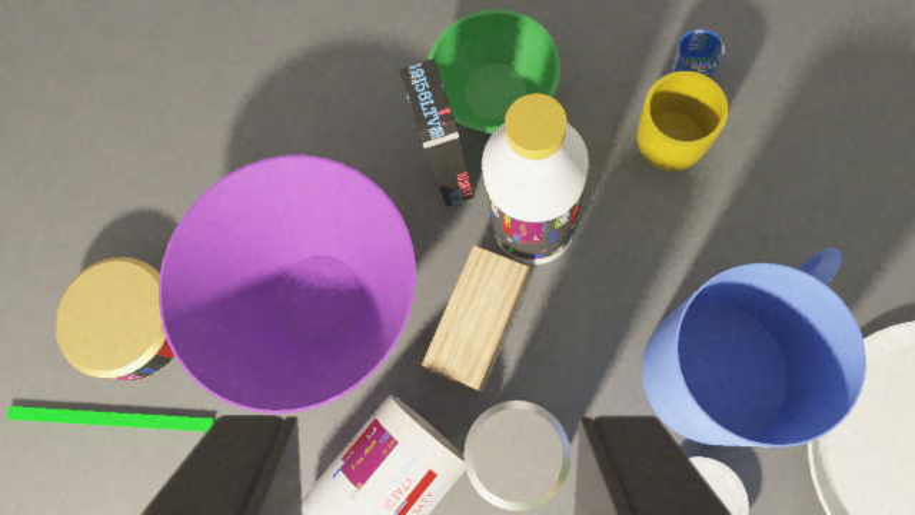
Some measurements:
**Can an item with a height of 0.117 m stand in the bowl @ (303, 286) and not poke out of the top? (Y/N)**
N

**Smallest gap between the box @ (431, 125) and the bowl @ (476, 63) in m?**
0.005

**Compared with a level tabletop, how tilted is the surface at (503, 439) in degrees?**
0

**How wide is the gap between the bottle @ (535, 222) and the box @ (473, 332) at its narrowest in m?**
0.009

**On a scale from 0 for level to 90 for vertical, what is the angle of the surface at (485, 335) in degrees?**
0

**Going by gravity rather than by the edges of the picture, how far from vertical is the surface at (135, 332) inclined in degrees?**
90

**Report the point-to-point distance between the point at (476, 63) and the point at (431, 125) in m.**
0.167

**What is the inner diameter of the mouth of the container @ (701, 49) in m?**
0.029

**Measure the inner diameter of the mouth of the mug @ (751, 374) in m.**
0.091

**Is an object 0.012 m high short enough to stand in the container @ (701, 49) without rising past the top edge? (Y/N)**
Y

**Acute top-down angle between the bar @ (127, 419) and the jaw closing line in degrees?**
3

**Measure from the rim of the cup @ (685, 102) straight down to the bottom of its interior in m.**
0.049

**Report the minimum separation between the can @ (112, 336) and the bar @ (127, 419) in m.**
0.023

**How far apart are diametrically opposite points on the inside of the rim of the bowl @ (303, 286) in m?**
0.161

